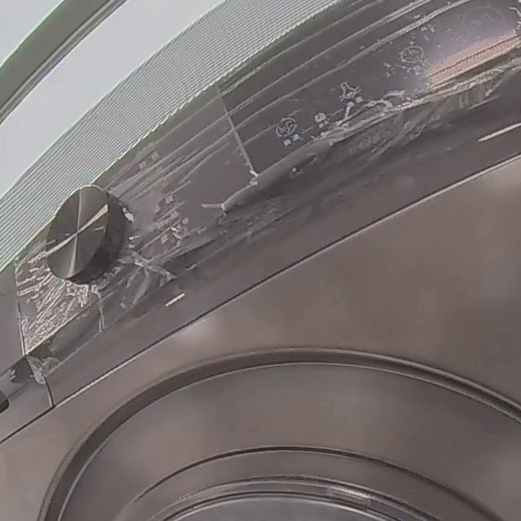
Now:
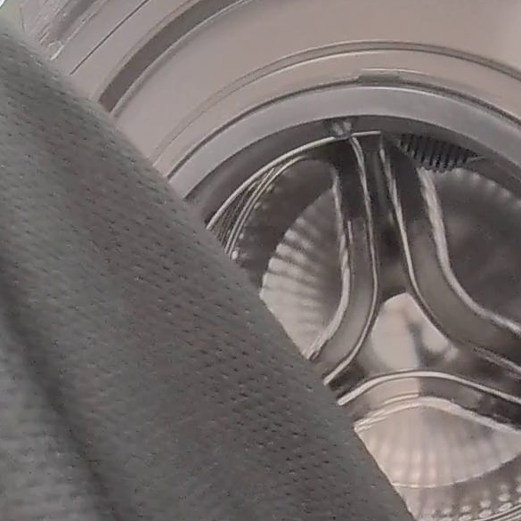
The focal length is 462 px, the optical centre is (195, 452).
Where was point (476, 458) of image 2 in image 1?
out of view
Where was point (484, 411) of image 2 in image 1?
out of view
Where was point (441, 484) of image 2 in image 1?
out of view
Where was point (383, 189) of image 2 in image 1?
hidden
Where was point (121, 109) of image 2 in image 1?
[110, 443]
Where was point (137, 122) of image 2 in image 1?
[125, 461]
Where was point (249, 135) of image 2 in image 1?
[225, 518]
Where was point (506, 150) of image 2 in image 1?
out of view
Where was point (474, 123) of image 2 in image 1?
out of view
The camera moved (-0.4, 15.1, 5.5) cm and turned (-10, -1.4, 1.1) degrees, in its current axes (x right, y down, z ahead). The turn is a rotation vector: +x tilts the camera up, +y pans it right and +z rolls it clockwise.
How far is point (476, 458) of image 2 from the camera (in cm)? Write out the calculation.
Match in image 1: out of view, so can't triangulate
Estimated depth ≈ 46.6 cm
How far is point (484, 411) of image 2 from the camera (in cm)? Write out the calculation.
Match in image 1: out of view, so can't triangulate
Estimated depth ≈ 44.3 cm
